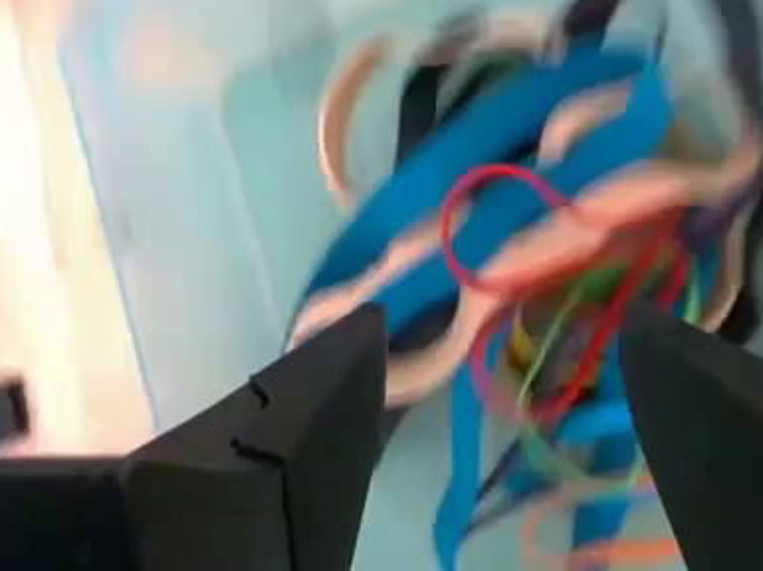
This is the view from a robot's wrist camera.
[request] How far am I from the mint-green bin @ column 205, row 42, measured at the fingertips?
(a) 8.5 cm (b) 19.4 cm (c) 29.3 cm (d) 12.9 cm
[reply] (b)
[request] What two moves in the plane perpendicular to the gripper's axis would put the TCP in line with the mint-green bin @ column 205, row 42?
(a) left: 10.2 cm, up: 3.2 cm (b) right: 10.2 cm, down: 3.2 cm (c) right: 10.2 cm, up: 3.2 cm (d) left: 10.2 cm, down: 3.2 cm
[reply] (a)
